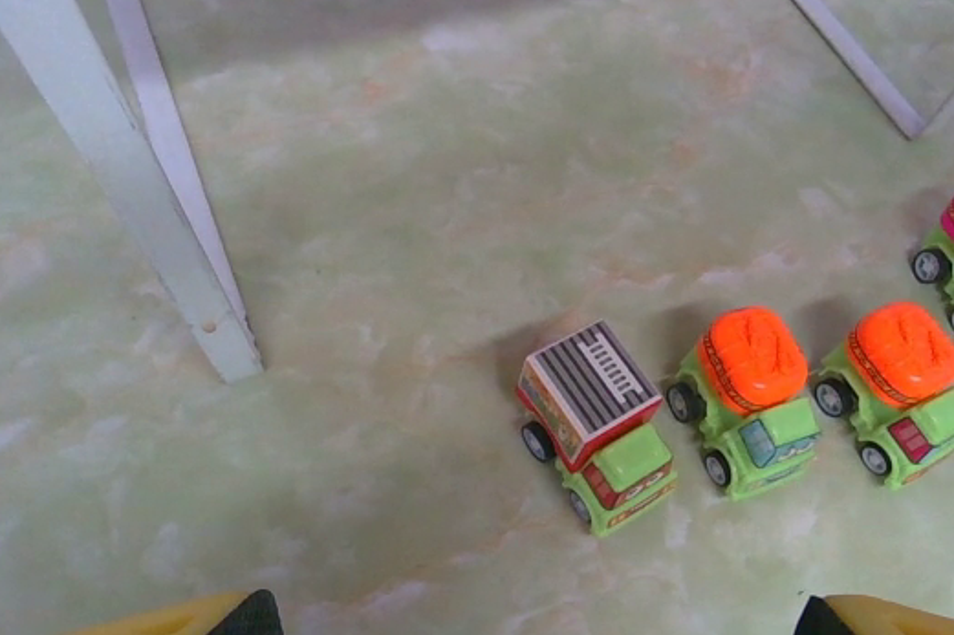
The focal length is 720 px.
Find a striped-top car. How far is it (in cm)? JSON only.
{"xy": [592, 401], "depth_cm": 18.8}
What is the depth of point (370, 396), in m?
0.22
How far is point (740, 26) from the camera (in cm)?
32.1
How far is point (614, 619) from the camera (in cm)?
19.9
